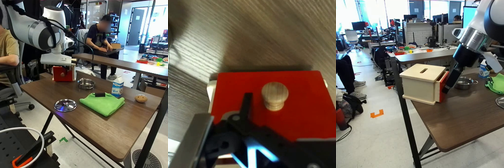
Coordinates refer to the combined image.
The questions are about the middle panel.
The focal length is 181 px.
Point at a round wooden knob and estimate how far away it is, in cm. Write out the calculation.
Location: (274, 95)
Edges: (275, 81), (275, 111)
Size in pixels = 111 − 81 = 30 px
Actual size ≈ 2.7 cm
Depth = focal length × actual size ÷ size in pixels = 181 × 2.7 ÷ 30 = 16.3 cm
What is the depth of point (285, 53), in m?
0.205
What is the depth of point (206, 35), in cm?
18.5
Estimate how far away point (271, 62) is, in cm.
21.4
